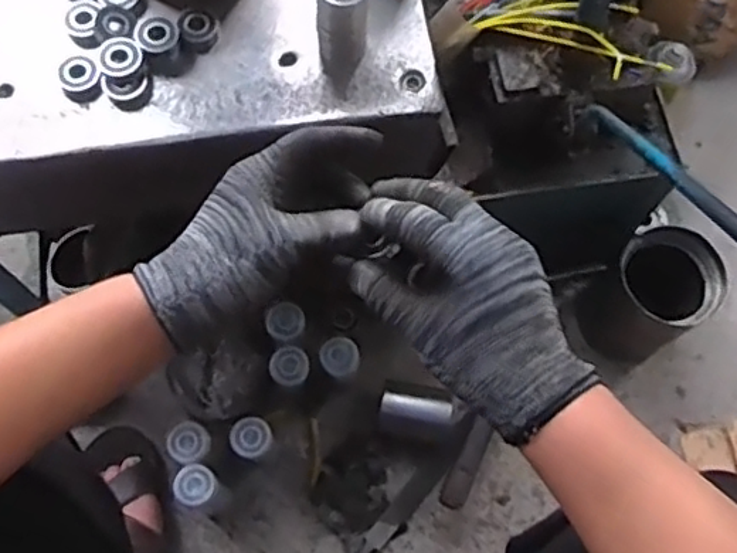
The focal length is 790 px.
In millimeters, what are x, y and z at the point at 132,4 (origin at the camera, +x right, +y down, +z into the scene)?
(-193, -221, 643)

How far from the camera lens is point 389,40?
0.654 meters

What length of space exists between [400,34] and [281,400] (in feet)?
1.614

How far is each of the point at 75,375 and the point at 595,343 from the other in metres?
0.721

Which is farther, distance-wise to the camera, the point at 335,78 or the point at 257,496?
the point at 257,496

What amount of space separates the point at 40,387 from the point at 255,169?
174 millimetres

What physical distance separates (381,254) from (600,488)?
0.183 m

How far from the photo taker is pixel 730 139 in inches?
46.44

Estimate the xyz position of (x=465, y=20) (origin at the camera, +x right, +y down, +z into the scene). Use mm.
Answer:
(92, -242, 747)

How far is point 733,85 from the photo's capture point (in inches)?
46.97

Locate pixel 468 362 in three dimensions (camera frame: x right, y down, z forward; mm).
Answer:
(54, 46, 424)

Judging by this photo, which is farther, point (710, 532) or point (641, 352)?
point (641, 352)

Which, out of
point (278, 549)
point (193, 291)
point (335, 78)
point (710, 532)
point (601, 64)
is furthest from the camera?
point (278, 549)

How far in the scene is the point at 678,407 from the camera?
1.013m

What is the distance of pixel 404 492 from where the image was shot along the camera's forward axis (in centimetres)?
94.3

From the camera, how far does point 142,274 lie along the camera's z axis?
1.478ft

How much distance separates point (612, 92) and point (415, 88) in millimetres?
228

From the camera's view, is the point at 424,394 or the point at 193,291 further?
the point at 424,394

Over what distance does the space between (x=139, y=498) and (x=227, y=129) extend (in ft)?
1.588

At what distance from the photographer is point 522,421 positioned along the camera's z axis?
1.389 feet

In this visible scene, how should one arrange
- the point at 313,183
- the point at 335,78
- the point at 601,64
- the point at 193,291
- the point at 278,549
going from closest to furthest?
1. the point at 193,291
2. the point at 313,183
3. the point at 335,78
4. the point at 601,64
5. the point at 278,549

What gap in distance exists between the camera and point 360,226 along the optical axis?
0.476 meters

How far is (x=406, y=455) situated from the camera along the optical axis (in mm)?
956
